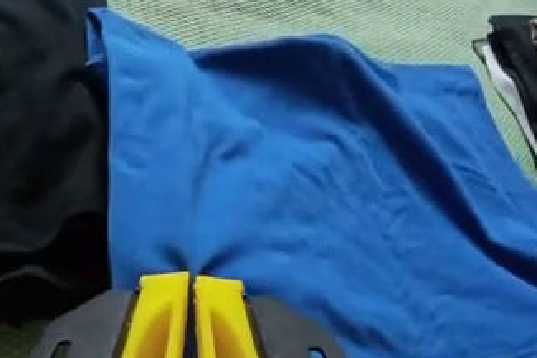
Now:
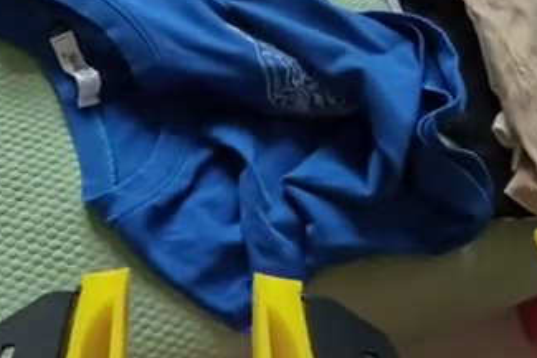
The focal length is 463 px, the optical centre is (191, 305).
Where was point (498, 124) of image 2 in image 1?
out of view
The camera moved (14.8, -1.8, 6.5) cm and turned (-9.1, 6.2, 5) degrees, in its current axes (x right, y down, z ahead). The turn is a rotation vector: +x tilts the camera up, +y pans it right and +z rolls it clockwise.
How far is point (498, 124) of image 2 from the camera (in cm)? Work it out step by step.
Same point in image 1: out of view, so can't triangulate
Depth ≈ 40.6 cm
